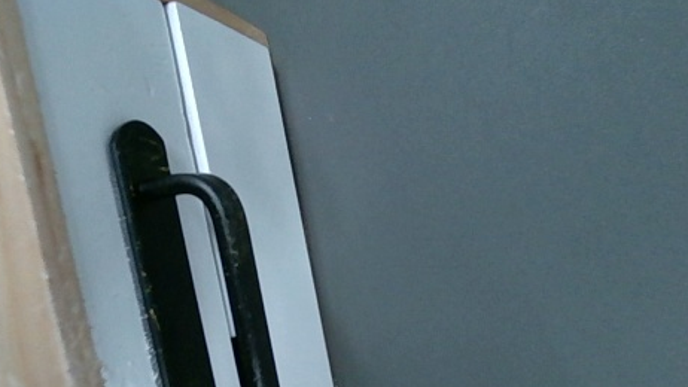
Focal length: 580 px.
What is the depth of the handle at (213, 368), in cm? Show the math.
Real span ≈ 3.8 cm
Opposite edges: (161, 381), (273, 355)
Span in the image = √((273 − 161)² + (381 − 355)²) = 115 px
Depth = focal length × real span / span in the image = 580 × 3.8 / 115 = 19.2 cm
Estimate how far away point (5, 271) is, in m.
0.16
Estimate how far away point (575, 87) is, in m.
0.29
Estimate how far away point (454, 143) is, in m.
0.31
